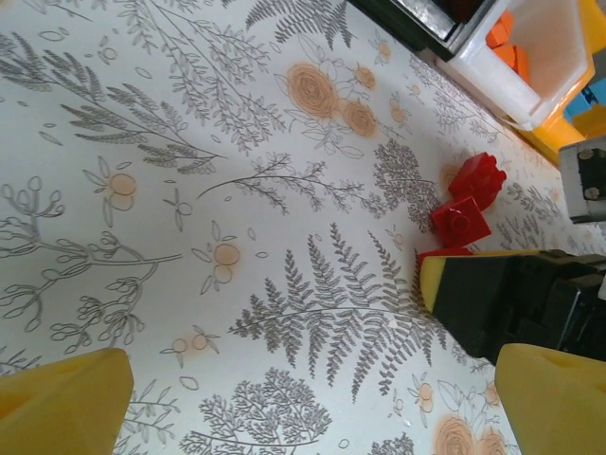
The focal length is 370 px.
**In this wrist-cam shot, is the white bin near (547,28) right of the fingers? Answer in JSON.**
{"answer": true}

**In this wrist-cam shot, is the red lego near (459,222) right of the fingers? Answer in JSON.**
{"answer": true}

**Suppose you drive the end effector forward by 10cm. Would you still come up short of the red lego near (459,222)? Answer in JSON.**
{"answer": true}

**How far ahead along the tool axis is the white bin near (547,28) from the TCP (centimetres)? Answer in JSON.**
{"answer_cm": 36.2}

